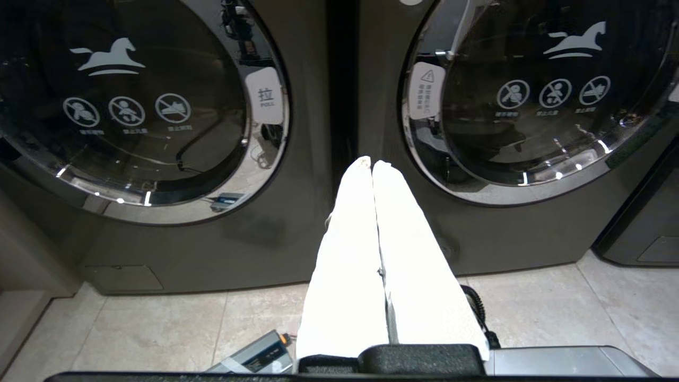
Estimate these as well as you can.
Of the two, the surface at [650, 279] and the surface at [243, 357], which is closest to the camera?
surface at [243, 357]

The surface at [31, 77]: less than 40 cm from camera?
No.

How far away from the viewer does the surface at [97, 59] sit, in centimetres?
53.2

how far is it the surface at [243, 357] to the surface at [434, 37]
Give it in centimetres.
75.4

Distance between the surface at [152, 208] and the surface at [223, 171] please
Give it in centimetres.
17.6

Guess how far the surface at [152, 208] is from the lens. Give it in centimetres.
71.1

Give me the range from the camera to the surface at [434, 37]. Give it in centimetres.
53.2

